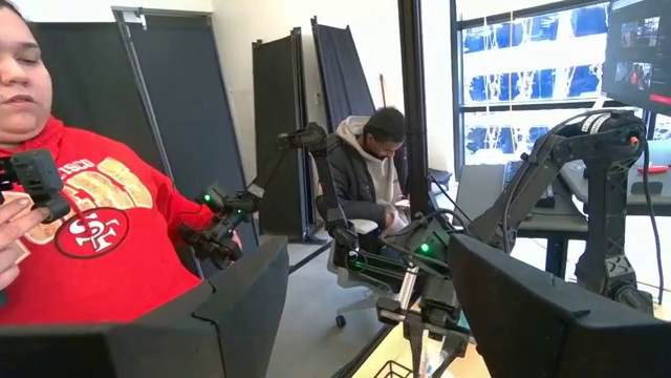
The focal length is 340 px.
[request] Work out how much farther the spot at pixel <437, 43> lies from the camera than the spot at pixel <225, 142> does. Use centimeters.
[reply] 113
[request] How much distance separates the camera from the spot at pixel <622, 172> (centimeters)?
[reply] 52
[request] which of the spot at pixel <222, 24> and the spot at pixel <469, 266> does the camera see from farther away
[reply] spot at pixel <222, 24>
